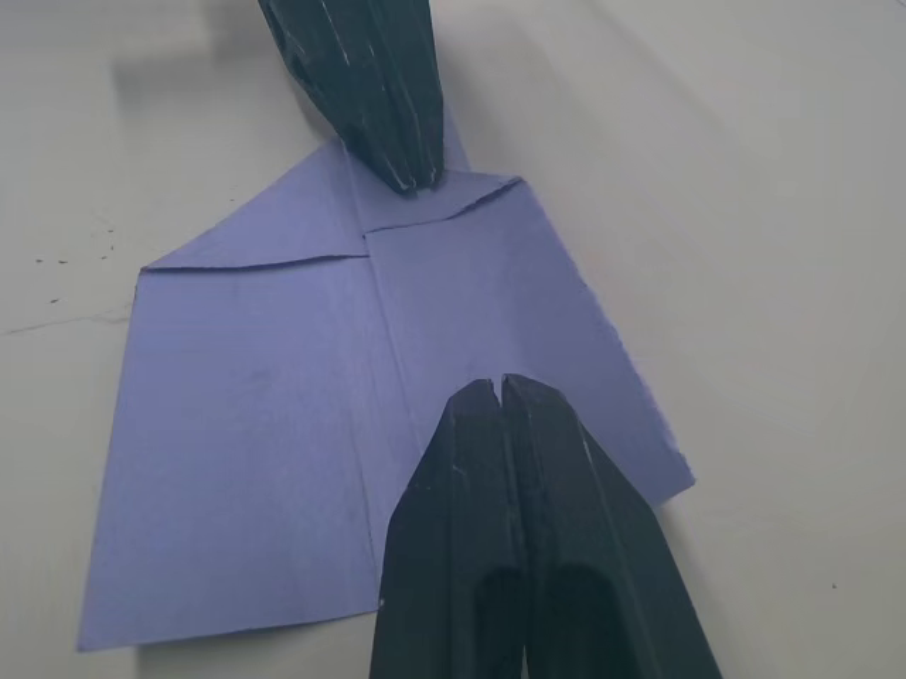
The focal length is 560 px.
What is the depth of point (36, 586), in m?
0.081
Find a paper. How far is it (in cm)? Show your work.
Position in the image: (303, 340)
Edges: (107, 467), (586, 288)
Apparent size = √((586 − 107)² + (467 − 288)²) = 511 px
Physical size ≈ 9.6 cm
Distance from the camera = focal length × physical size ÷ apparent size = 560 × 9.6 ÷ 511 = 10.5 cm
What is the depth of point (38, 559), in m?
0.083
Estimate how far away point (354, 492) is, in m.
0.092
